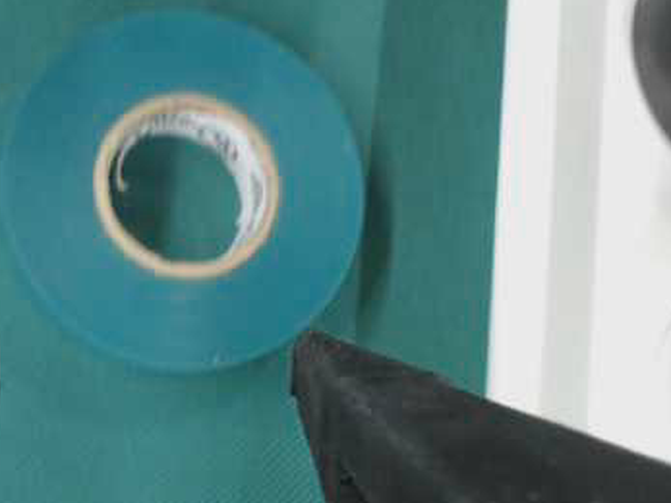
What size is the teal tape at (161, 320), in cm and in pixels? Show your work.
True size ≈ 7.1 cm
Edges: (20, 111), (345, 273)
Size in the image = √((345 − 20)² + (273 − 111)²) = 363 px
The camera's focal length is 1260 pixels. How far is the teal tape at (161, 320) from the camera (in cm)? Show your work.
Depth = focal length × true size / size in the image = 1260 × 7.1 / 363 = 24.6 cm
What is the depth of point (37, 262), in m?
0.24
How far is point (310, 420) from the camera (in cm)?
15.0
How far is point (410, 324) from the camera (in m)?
0.27
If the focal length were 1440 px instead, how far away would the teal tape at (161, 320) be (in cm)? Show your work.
Depth = focal length × true size / size in the image = 1440 × 7.1 / 363 = 28.2 cm
